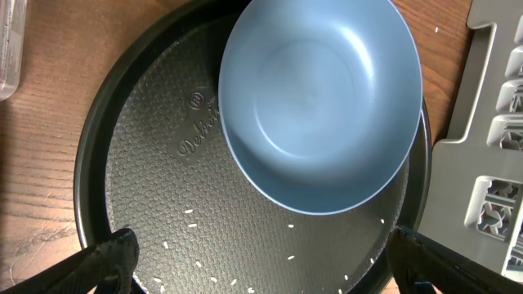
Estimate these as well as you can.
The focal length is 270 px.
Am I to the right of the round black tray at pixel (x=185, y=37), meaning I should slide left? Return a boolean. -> true
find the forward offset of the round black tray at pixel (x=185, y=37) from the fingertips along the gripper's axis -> 16.2 centimetres
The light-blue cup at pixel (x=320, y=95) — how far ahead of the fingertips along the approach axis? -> 19.3 centimetres
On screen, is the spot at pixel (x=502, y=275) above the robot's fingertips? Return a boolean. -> false
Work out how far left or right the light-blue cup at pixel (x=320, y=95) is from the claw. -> 5.8 centimetres to the right
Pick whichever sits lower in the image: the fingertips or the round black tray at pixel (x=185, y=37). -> the fingertips
